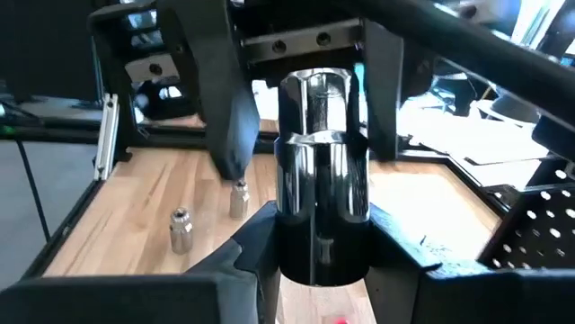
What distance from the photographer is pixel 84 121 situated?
1.946 feet

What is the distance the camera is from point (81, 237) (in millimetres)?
383

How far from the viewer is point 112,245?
380 millimetres

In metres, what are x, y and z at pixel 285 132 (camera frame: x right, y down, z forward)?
(-0.002, -0.009, 0.083)

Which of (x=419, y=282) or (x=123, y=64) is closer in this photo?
(x=419, y=282)

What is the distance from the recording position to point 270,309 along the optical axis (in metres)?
0.08

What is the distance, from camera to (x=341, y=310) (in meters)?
0.35

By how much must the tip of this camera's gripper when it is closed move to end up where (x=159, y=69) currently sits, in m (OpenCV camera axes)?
(-0.076, -0.065, 0.033)

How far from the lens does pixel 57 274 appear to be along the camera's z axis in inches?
13.15

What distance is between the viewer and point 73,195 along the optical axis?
523 millimetres

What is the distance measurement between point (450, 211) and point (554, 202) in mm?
299

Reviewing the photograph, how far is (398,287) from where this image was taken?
0.07m

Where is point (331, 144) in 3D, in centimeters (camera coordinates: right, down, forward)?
(1.0, -0.5, 7.8)

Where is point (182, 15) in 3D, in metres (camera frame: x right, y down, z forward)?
(-0.042, -0.056, 0.109)

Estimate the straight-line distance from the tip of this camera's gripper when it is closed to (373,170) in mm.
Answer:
568

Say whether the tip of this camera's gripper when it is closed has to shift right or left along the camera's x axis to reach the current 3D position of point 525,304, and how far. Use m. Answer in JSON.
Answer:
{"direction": "right", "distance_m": 0.018}

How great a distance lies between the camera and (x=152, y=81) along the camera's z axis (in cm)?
15.4

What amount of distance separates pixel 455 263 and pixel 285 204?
0.145 feet

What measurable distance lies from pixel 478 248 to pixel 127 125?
2.191 ft

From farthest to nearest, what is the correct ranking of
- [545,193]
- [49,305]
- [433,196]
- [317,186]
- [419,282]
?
[433,196], [545,193], [317,186], [419,282], [49,305]

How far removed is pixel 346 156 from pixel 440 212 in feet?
1.81

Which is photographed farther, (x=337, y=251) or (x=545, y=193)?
(x=545, y=193)

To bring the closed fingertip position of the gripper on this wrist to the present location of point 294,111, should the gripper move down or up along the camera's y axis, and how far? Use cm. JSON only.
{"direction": "up", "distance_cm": 3.3}

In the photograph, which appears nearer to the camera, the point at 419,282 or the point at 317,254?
the point at 419,282

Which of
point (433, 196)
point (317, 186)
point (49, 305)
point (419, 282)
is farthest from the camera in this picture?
point (433, 196)

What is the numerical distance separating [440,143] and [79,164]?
0.85 m

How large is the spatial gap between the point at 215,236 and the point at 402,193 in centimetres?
37.7
